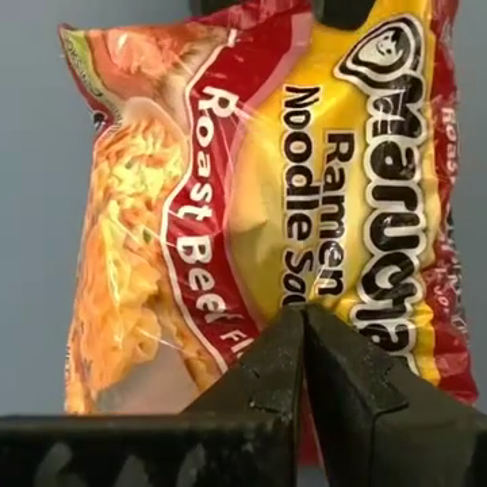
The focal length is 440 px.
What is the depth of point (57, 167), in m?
0.160
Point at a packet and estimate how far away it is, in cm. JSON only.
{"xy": [276, 153], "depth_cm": 9.4}
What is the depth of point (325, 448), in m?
0.084
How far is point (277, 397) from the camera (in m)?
0.062
